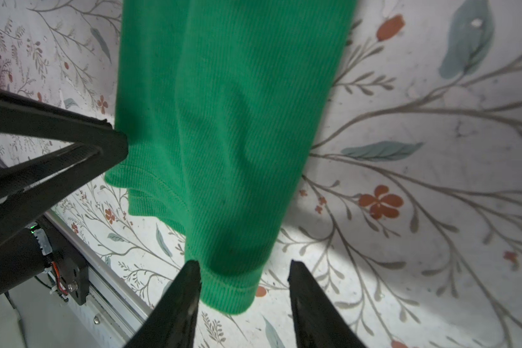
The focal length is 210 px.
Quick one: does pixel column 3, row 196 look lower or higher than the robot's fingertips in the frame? Higher
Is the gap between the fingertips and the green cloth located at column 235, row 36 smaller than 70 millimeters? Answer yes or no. No
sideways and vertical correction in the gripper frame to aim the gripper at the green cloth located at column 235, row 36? 3 millimeters left, then 88 millimeters up
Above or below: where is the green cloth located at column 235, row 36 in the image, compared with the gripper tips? Above
